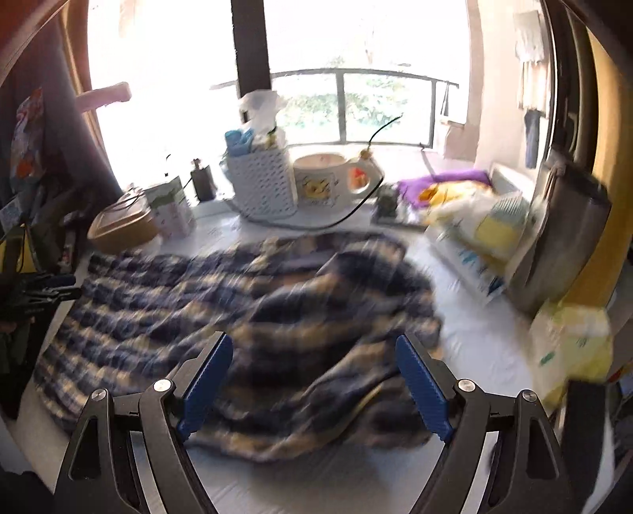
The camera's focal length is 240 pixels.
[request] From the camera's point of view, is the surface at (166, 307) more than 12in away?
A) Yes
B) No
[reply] B
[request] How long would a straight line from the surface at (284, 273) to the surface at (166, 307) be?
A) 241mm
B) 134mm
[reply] B
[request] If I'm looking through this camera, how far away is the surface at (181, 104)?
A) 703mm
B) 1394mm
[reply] B
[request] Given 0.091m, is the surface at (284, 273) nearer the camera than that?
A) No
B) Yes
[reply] A
